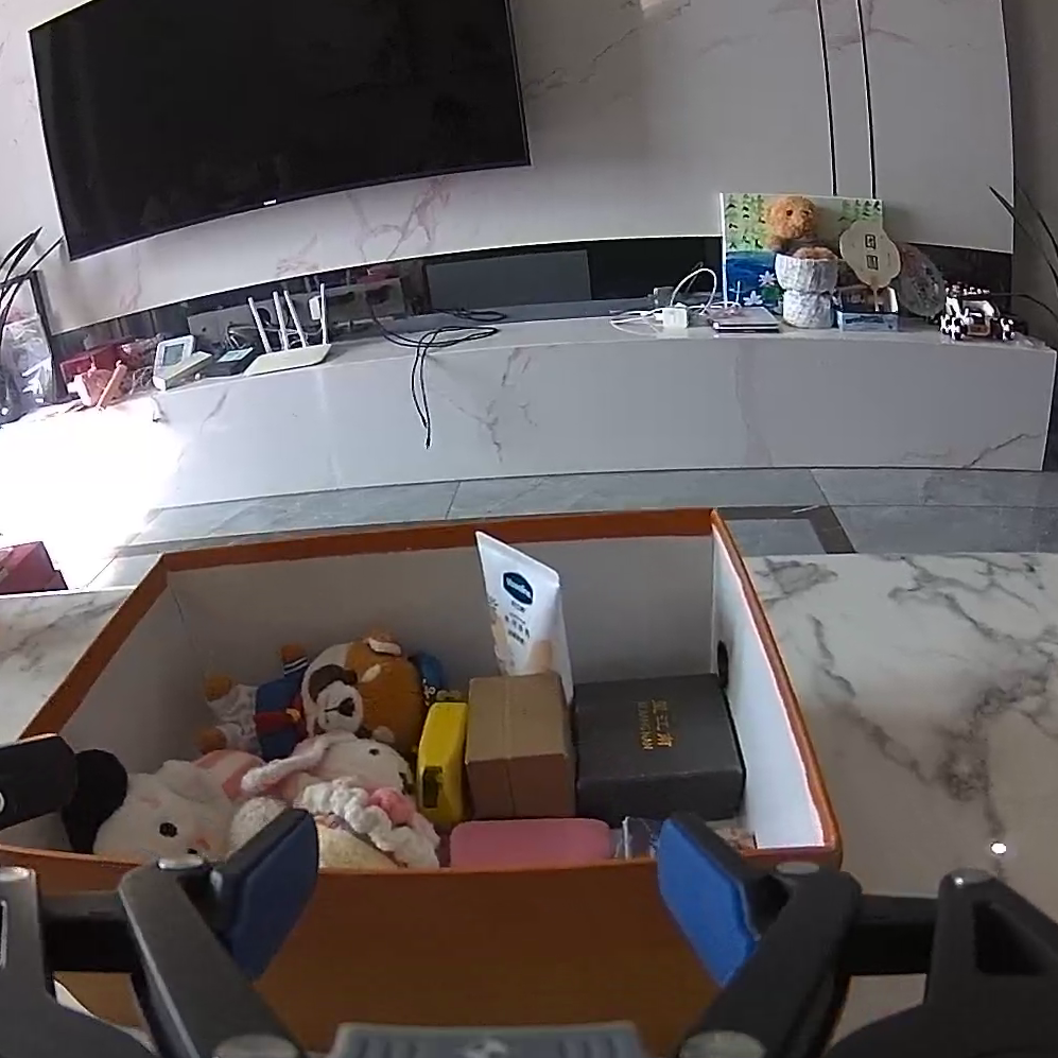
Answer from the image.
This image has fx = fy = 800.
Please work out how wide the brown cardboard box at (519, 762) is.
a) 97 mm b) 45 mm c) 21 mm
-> b
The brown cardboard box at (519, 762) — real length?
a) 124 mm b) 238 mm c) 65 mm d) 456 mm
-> c
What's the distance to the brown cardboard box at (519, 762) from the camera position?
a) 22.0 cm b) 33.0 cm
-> b
